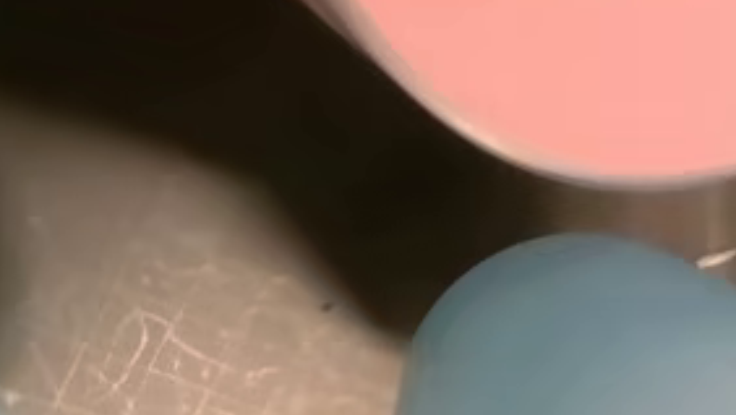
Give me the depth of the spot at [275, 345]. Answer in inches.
Around 6.2 in.

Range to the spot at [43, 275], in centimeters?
Around 14.0 cm.

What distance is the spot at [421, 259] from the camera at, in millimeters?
Around 163 mm.

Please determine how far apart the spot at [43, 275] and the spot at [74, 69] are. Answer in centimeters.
Around 3.4 cm.

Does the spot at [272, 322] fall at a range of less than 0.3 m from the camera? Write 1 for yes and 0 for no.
1

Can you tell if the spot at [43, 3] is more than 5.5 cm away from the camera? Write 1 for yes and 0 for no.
1

